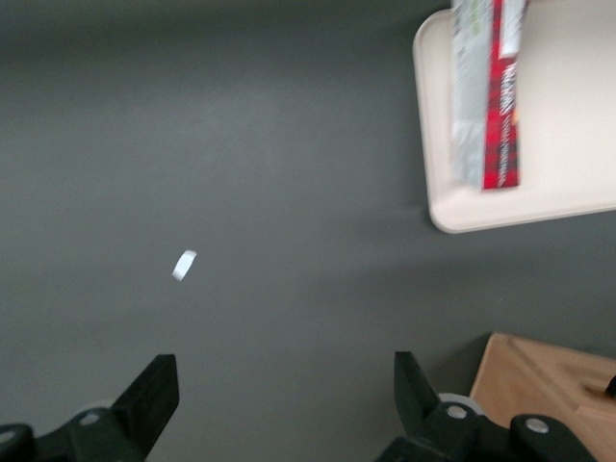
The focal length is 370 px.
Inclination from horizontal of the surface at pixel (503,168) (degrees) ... 14
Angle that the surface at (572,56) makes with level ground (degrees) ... 0
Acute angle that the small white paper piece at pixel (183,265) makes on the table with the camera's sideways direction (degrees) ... 61
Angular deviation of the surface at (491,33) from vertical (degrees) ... 3
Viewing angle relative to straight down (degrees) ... 12
